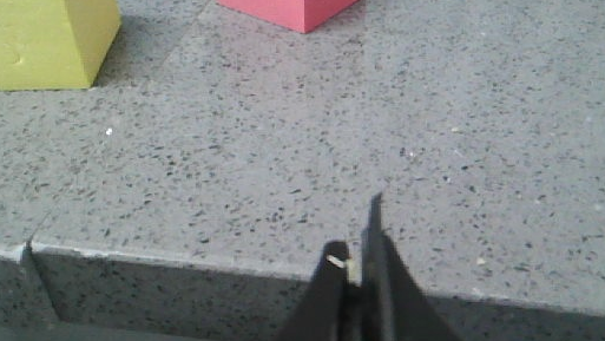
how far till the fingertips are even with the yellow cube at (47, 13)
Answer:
0.127 metres
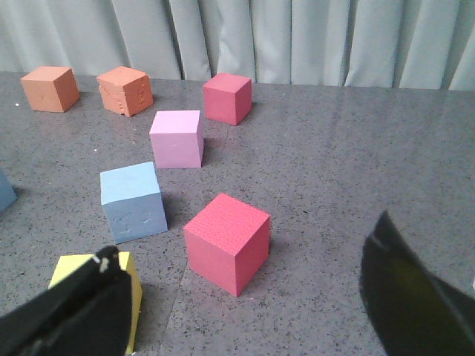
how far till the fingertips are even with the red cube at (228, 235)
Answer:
0.194 metres
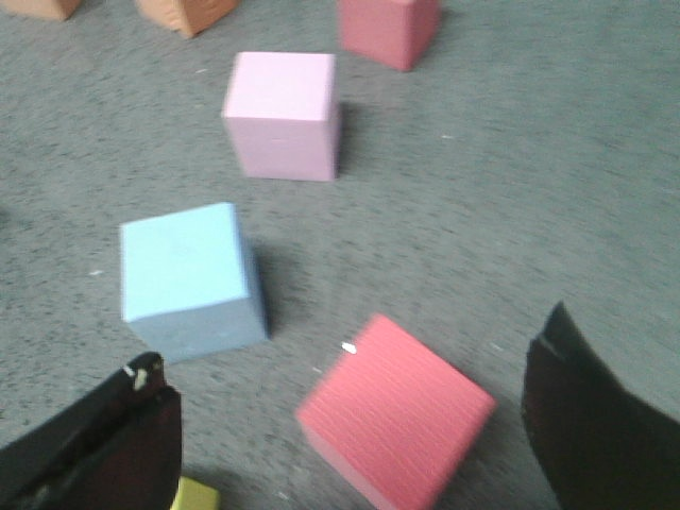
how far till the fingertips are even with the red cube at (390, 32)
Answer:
0.331 metres
